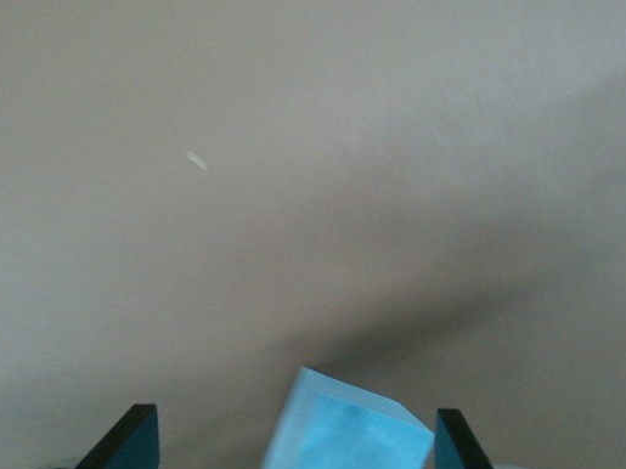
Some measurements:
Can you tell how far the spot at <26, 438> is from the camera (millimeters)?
The camera is 231 millimeters from the spot at <26, 438>.
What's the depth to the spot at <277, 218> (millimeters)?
262 millimeters.
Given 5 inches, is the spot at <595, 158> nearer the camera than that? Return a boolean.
False
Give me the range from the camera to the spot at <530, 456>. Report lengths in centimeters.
27.0 centimeters, roughly.
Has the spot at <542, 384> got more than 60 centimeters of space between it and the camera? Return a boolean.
False
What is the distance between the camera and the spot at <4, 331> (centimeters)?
The camera is 23.5 centimeters from the spot at <4, 331>.
